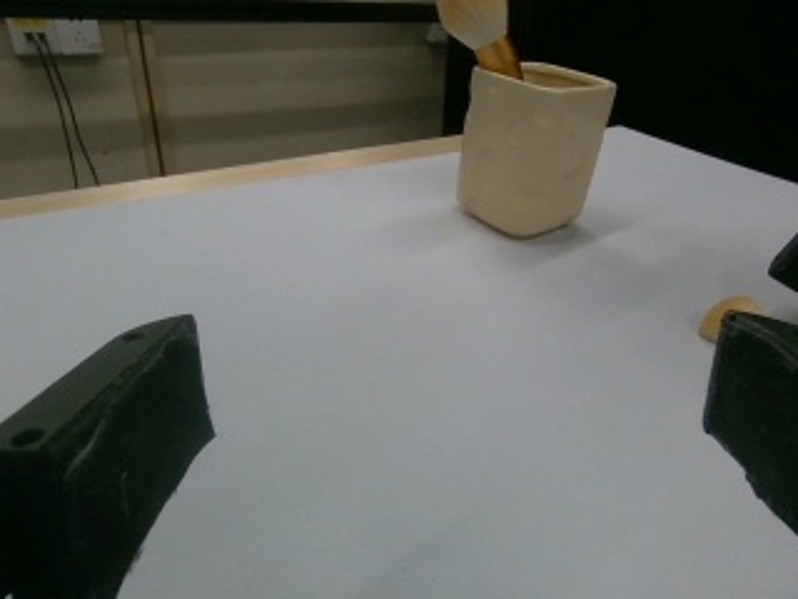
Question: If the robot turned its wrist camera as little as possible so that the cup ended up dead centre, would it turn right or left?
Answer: right

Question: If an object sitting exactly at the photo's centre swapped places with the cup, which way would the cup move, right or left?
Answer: left

